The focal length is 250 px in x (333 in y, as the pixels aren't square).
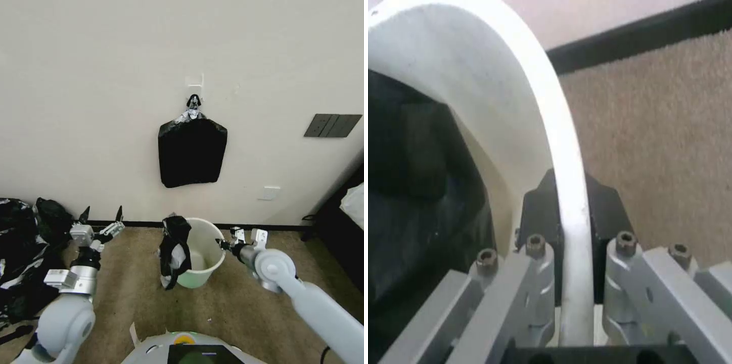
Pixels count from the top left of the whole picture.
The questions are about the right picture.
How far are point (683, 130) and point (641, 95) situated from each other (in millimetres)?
83

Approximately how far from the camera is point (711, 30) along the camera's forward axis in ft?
1.32

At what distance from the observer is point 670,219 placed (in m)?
0.36

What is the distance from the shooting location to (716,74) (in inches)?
15.36

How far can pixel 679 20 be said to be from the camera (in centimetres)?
40.1

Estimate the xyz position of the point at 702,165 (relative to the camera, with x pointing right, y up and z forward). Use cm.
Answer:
(22.7, 1.9, 36.8)

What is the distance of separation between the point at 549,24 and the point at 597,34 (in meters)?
0.09

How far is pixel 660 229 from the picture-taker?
0.37 m

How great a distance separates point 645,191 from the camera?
0.39 m

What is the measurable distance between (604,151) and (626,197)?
7.3 centimetres

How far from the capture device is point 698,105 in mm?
388

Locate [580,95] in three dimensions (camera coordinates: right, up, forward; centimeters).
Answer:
(5.9, 12.4, 46.7)

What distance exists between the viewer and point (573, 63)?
471 mm

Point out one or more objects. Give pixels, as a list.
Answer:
- bag (378,203)

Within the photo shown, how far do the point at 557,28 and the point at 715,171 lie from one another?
0.31 m
